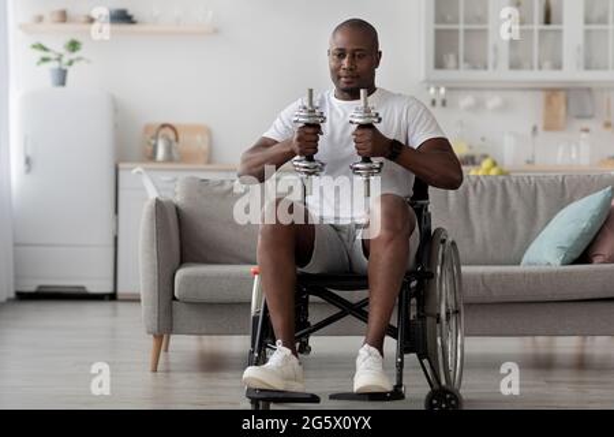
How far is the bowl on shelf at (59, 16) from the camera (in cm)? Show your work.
Edge pixels: (49, 15), (67, 15)
Physical size ~ 10.9 cm
Apparent size = 67 - 49 = 18 px
Focal length ~ 1220 px
Depth = focal length * physical size / apparent size = 1220 * 10.9 / 18 = 738.8 cm
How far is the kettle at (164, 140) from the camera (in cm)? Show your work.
Edge pixels: (164, 122), (164, 162)
Physical size ~ 23.9 cm
Apparent size = 162 - 122 = 40 px
Depth = focal length * physical size / apparent size = 1220 * 23.9 / 40 = 729.0 cm
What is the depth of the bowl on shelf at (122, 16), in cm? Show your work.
Edge pixels: (109, 19), (136, 20)
Physical size ~ 16.5 cm
Apparent size = sqrt((136 - 109)**2 + (20 - 19)**2) = 27 px
Depth = focal length * physical size / apparent size = 1220 * 16.5 / 27 = 745.6 cm
